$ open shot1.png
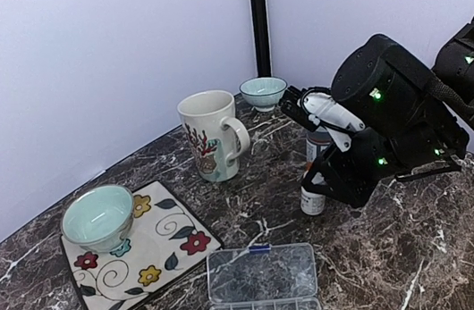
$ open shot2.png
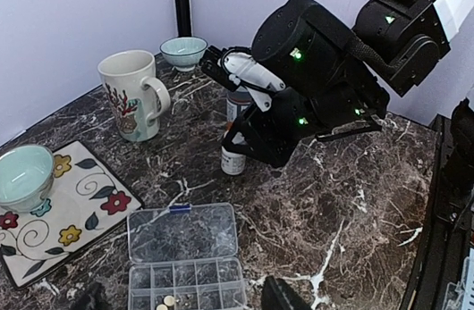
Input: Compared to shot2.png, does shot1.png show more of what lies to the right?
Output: no
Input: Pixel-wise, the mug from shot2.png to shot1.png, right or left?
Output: right
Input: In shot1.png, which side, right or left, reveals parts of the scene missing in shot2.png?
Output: left
